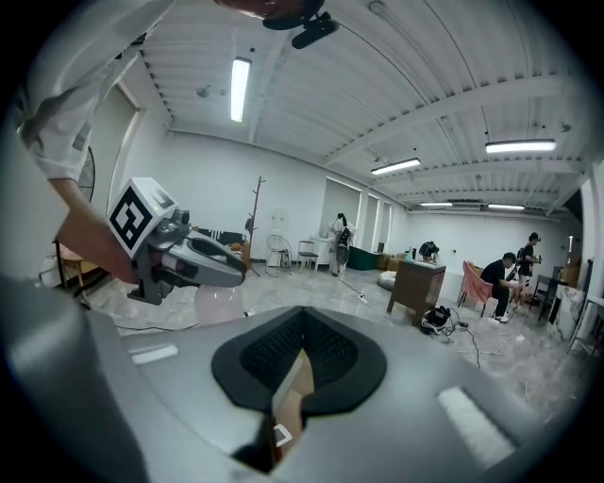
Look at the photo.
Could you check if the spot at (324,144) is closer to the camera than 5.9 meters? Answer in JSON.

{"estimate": true}

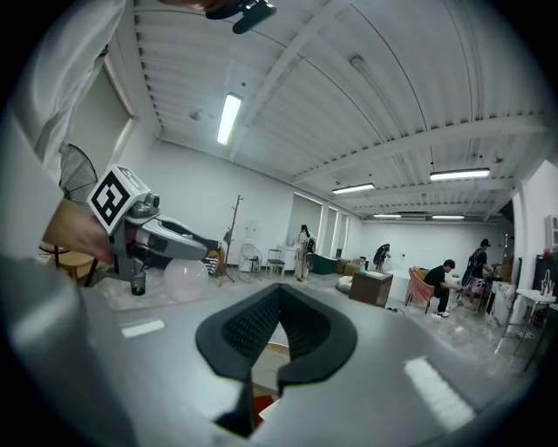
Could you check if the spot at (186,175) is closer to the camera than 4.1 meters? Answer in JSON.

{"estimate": true}

